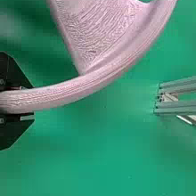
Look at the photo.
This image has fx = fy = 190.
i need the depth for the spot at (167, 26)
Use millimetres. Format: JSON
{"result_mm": 406}
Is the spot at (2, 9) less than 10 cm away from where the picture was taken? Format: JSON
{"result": false}
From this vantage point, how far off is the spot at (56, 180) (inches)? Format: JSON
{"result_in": 9.9}
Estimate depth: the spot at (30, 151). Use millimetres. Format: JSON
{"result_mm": 239}
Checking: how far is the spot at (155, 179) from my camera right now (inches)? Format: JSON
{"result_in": 13.4}
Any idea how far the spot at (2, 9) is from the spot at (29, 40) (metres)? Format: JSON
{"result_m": 0.045}
